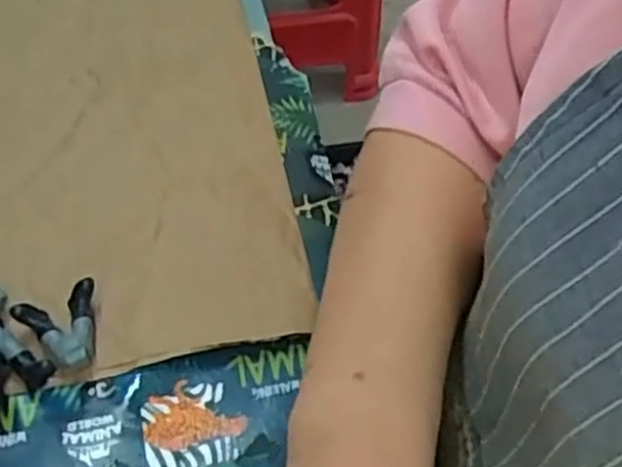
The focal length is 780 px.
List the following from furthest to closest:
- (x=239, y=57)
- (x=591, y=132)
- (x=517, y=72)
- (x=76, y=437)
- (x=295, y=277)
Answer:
(x=239, y=57), (x=295, y=277), (x=76, y=437), (x=517, y=72), (x=591, y=132)

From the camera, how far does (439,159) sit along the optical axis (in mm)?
331

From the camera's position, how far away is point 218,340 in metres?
0.37

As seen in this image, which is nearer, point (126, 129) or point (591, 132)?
point (591, 132)

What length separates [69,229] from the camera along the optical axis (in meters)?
0.41

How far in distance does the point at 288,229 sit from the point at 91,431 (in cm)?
14.3

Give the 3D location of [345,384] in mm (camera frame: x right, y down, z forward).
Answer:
(12, 54, 280)

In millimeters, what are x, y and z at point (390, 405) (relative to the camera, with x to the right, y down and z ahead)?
(28, 60, 275)

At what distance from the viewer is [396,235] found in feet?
1.06

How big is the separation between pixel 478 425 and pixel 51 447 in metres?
0.18

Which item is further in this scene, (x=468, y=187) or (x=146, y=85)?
(x=146, y=85)

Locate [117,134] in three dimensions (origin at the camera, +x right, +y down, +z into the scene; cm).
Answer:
(-11.4, -5.8, 45.4)

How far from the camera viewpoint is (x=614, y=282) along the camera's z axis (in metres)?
0.21

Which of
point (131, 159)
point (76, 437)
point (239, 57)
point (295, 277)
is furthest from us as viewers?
point (239, 57)

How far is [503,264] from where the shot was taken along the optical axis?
0.24 m

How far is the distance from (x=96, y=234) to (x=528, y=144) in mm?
249

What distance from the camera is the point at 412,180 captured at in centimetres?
33.0

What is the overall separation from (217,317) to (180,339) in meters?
0.02

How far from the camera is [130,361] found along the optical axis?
36.4 cm

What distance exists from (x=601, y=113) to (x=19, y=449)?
0.27 m

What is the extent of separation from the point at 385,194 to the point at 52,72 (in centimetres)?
26.3

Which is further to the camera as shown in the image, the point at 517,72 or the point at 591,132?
the point at 517,72

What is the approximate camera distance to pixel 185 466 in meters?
0.34
